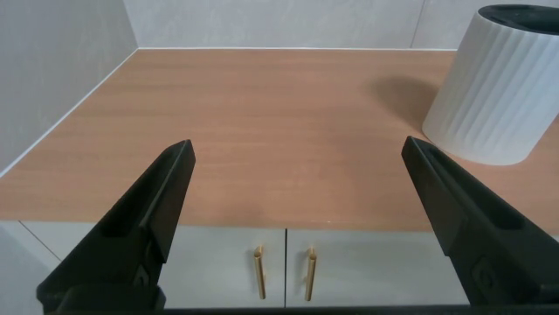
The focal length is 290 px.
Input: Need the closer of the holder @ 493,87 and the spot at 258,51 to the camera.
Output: The holder @ 493,87 is in front.
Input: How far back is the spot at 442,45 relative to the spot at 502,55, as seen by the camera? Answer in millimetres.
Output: It's 430 mm farther away.
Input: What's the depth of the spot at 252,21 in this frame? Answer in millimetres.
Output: I'd estimate 768 mm.
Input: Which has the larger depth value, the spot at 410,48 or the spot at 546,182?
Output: The spot at 410,48 is further away.
